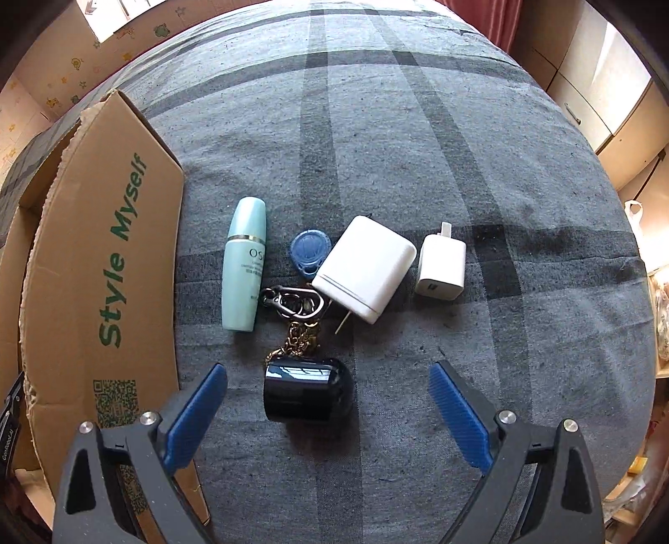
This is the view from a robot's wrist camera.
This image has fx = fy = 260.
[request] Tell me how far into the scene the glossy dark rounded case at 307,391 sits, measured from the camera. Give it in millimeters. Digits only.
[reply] 112
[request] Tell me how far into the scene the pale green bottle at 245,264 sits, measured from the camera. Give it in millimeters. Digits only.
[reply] 145
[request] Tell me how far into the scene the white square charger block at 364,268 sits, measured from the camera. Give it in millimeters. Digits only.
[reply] 135
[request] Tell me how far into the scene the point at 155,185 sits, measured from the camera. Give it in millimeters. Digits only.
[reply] 144
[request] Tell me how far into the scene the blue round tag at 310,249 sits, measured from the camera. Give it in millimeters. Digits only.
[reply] 157
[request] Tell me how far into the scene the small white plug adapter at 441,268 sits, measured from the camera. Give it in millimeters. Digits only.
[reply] 131
